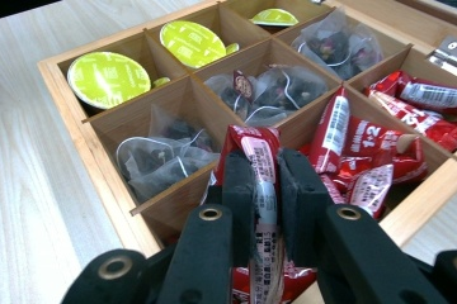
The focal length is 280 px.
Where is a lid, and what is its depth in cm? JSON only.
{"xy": [108, 79], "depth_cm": 19.1}
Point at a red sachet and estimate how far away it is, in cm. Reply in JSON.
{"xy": [432, 96], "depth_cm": 17.7}
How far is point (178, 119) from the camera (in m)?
0.19
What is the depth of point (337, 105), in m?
0.15
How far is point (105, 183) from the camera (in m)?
0.13
